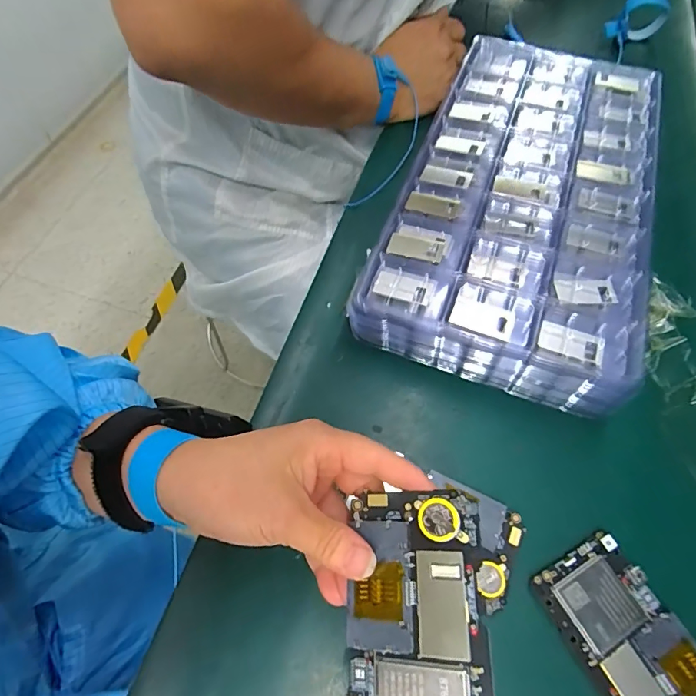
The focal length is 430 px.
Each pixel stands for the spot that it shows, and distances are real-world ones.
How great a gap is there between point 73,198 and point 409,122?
1.277 metres

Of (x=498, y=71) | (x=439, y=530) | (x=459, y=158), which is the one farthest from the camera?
(x=498, y=71)

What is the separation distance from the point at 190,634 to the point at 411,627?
145mm

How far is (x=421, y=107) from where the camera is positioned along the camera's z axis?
48.8 cm

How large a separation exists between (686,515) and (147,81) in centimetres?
64.8

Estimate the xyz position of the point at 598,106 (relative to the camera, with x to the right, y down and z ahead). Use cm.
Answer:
(25.9, -24.9, 44.7)

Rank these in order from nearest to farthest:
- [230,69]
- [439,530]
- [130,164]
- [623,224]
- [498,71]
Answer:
[439,530]
[230,69]
[623,224]
[498,71]
[130,164]

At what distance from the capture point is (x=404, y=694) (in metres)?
0.196

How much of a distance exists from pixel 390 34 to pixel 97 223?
48.94 inches

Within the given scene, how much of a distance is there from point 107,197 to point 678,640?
1.601 metres

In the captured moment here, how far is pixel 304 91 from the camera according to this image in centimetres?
38.5

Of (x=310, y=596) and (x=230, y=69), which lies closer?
(x=310, y=596)

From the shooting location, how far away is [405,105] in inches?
19.40

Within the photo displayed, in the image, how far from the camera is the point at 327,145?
52.5 cm

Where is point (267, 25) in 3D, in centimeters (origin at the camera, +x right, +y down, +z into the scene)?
(-5.8, -23.4, 31.4)

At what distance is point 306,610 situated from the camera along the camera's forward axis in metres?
0.274

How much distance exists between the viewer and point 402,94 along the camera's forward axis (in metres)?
0.486

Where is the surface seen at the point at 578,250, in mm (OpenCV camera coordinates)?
(187, -79, 350)

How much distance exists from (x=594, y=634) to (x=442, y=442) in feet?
0.471

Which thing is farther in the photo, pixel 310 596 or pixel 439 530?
pixel 310 596

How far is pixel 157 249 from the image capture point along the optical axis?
4.086ft

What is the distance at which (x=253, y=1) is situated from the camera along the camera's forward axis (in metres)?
0.297

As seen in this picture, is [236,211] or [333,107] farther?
[236,211]
